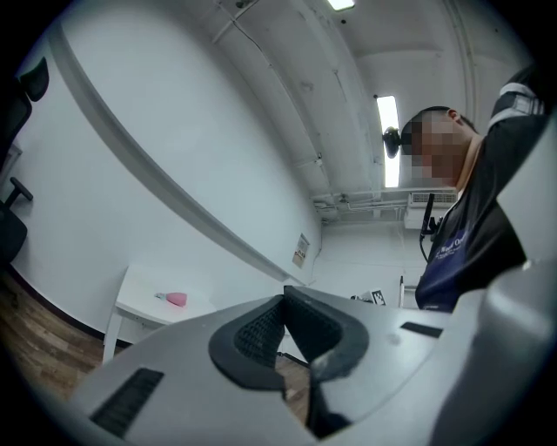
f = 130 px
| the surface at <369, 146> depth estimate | 1.5 meters |
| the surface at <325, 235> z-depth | 2.9 meters |
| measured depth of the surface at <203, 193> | 0.9 meters |
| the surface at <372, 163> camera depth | 1.6 meters |
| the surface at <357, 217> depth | 2.8 meters |
